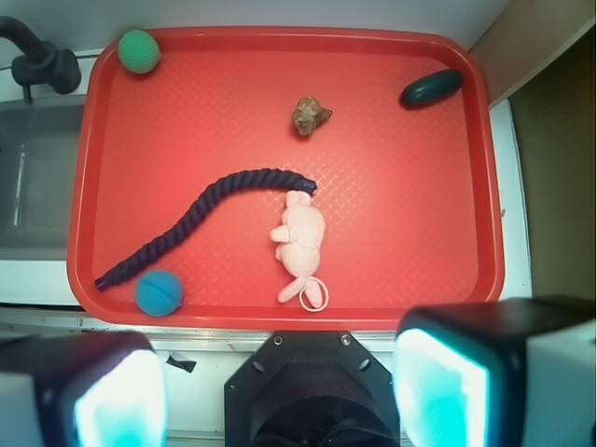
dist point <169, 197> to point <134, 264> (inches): 2.8
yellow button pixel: Can't see any yellow button
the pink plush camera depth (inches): 10.6
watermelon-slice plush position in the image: No watermelon-slice plush in view
